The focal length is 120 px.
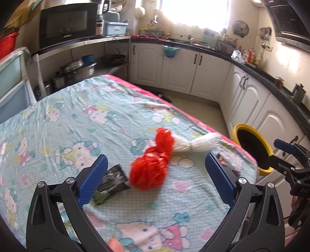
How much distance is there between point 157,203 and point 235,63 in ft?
4.546

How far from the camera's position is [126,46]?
1.238 m

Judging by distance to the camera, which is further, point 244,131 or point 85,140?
point 244,131

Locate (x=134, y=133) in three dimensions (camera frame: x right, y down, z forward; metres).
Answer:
(-0.050, 0.024, 0.291)

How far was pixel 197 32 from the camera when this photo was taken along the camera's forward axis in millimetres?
1337

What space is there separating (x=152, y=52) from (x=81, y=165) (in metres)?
1.412

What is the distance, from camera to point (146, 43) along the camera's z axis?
1.194 meters

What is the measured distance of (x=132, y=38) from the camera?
116.7cm

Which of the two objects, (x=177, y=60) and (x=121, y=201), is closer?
(x=121, y=201)

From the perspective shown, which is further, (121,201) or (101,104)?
(101,104)

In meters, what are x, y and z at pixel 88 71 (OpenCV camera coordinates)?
(-0.515, -0.405, 0.758)

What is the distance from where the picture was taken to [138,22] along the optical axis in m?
1.321

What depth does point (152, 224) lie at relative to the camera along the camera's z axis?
0.468ft

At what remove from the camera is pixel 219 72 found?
1.195 metres

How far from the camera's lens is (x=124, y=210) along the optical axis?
0.512ft

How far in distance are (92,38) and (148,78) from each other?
92.8 centimetres

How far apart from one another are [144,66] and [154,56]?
193mm

